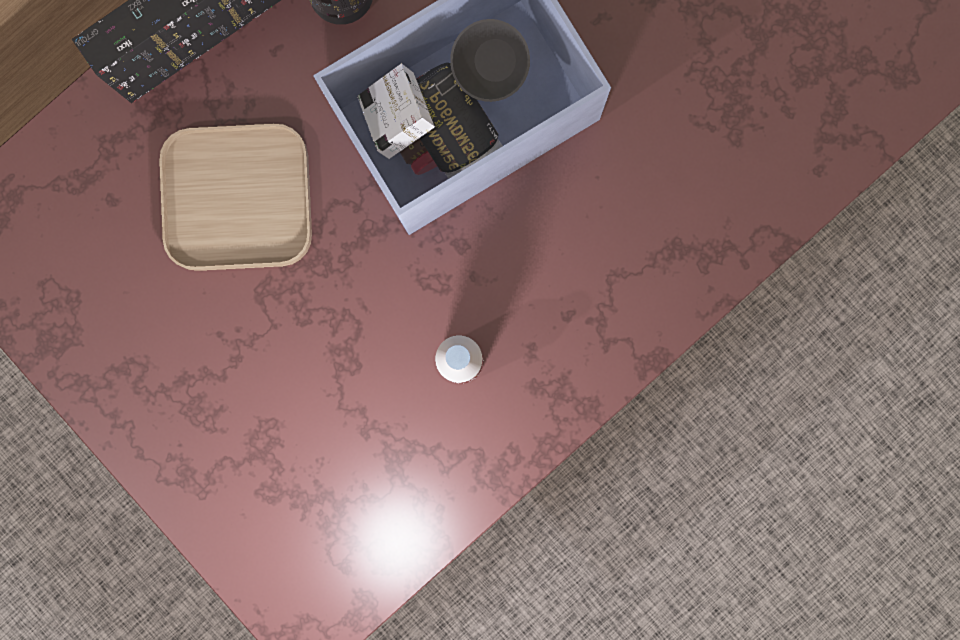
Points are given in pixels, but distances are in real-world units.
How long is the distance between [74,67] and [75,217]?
517 mm

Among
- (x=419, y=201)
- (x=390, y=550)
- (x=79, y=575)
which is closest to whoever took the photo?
(x=419, y=201)

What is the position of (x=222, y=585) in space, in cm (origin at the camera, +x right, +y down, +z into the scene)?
(-34.3, 35.3, 211.0)

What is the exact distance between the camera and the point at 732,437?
9.535 ft

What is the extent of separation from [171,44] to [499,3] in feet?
1.409

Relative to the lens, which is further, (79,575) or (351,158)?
(79,575)

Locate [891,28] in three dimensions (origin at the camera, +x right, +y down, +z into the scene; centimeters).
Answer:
(55.5, -39.3, 213.7)

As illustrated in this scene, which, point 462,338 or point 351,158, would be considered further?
point 351,158

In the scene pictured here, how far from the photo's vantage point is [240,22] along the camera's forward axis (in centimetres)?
212.5

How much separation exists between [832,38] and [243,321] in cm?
88.0

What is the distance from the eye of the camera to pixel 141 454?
2.121m

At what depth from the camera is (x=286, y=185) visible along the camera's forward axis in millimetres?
2134

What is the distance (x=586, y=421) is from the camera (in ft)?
6.939

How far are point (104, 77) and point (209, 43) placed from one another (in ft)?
0.616

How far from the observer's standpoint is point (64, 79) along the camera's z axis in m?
2.576

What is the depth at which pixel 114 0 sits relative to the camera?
2458 millimetres

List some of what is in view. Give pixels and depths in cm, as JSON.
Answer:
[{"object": "bottle", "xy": [459, 359], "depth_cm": 193.5}, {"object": "box", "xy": [395, 111], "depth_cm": 194.1}]

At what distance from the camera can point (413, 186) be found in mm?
2131
